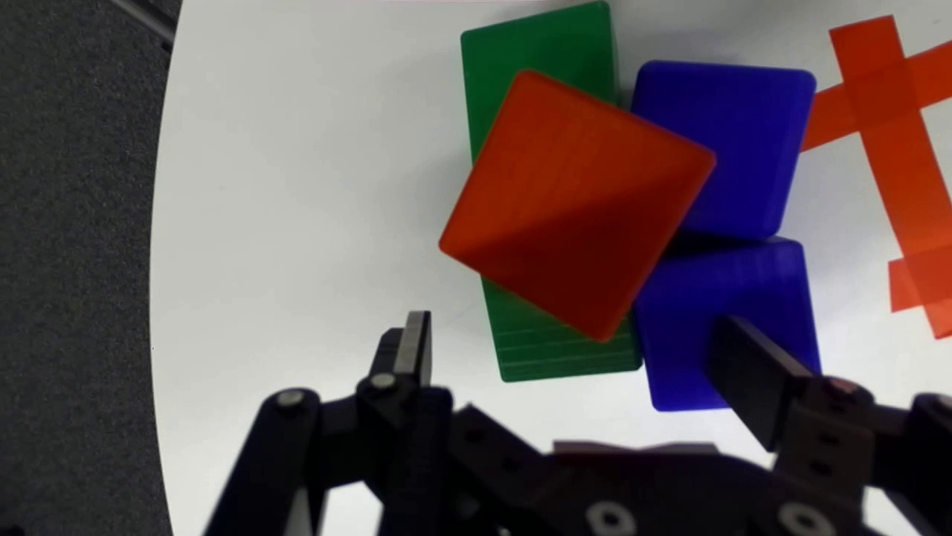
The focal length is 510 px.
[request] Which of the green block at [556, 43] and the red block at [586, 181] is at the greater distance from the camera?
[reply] The green block is more distant.
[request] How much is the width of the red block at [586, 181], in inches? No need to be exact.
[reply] Just about 2 inches.
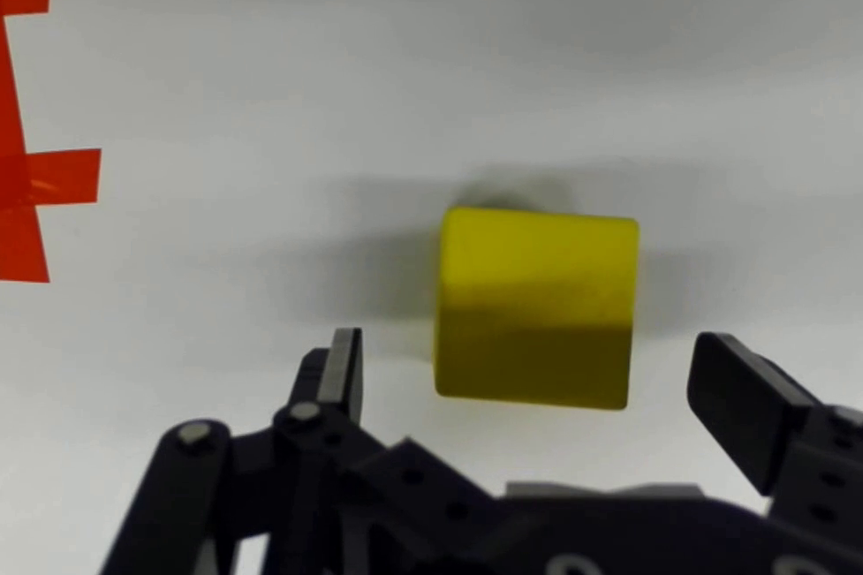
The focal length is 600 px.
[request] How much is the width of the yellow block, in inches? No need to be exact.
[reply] Just about 2 inches.
